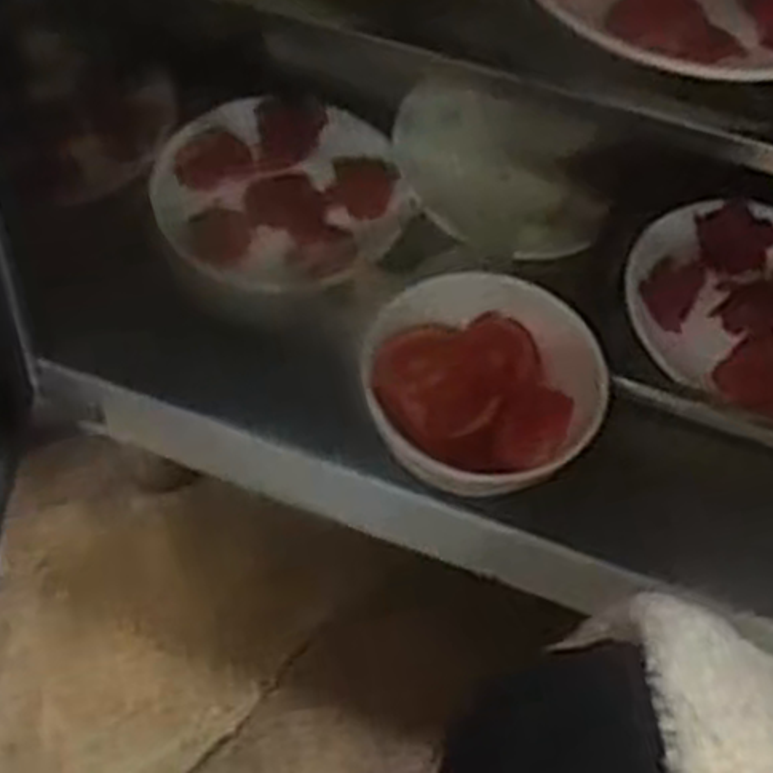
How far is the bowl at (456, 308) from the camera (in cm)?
71.2
